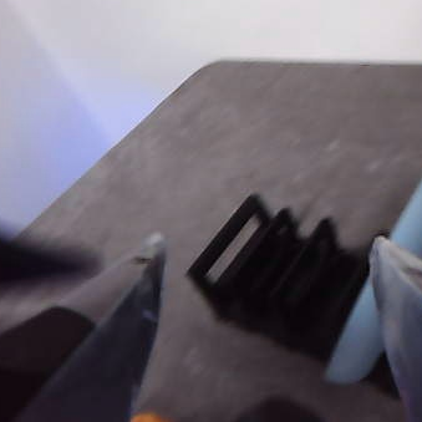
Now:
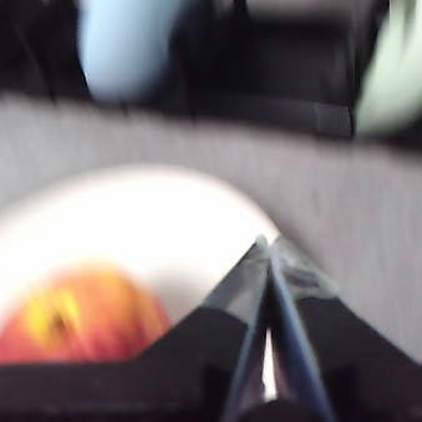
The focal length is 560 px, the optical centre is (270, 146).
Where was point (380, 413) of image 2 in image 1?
on the gripper
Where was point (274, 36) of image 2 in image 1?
out of view
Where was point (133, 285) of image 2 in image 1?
out of view
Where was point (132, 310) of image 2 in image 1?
out of view
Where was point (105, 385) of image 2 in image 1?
on the gripper
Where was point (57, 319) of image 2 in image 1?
out of view
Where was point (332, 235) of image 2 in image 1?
out of view
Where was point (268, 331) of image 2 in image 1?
on the gripper
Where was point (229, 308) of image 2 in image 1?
on the gripper
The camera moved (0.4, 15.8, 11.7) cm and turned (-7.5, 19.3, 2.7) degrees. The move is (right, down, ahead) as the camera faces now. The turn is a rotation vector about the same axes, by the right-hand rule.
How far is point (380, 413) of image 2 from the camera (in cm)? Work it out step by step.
In image 1: it moves with the camera, so can't triangulate
Depth ≈ 5.3 cm
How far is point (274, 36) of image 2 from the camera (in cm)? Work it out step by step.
In image 1: out of view, so can't triangulate
Depth ≈ 42.1 cm
